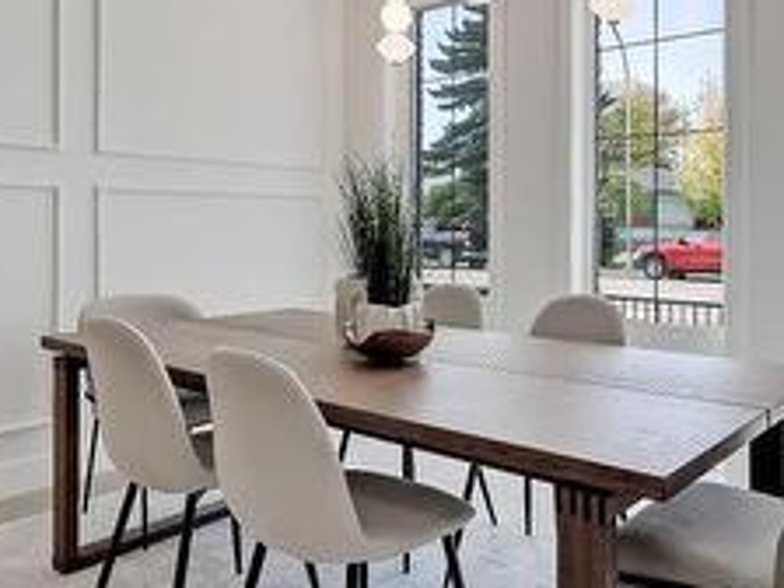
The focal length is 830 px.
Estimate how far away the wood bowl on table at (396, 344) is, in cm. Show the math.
Opposite edges: (347, 346), (433, 339)
Physical size ≈ 22.1 cm
Apparent size = √((433 - 347)² + (346 - 339)²) = 86 px
Depth = focal length · physical size / apparent size = 830 · 22.1 / 86 = 213.3 cm
